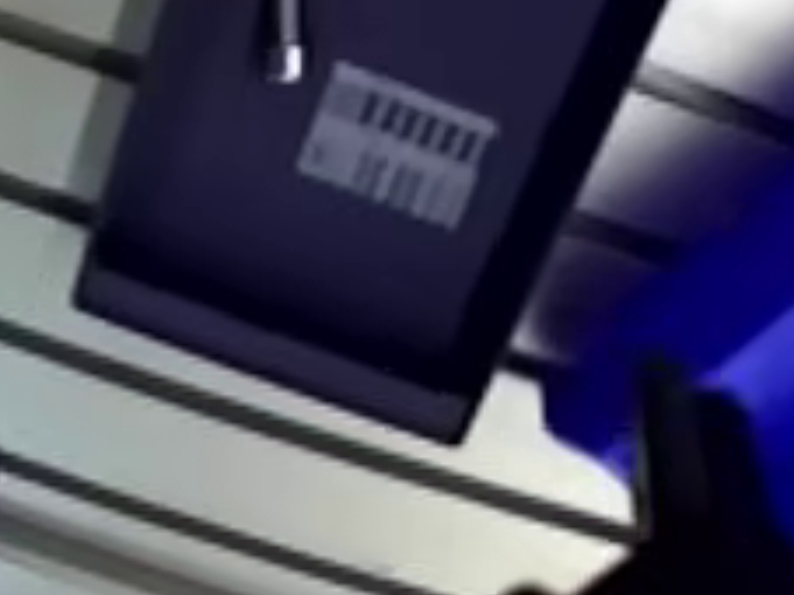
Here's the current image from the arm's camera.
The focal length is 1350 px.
camera to the white label distance pls -> 39.0 centimetres
width of the white label? -> 3.5 centimetres
In the real world, how long is the white label? -> 4.9 centimetres
